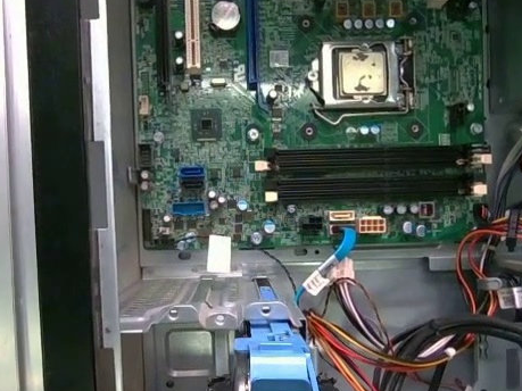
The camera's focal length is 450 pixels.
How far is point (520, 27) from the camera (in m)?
0.29
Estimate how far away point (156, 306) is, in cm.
20.2
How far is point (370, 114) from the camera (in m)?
0.32
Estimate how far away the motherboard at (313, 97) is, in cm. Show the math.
True size ~ 24.9 cm
Opposite edges: (136, 99), (484, 97)
Size in the image = sqrt((484 - 136)**2 + (99 - 97)**2) = 348 px
Depth = focal length * true size / size in the image = 450 * 24.9 / 348 = 32.2 cm
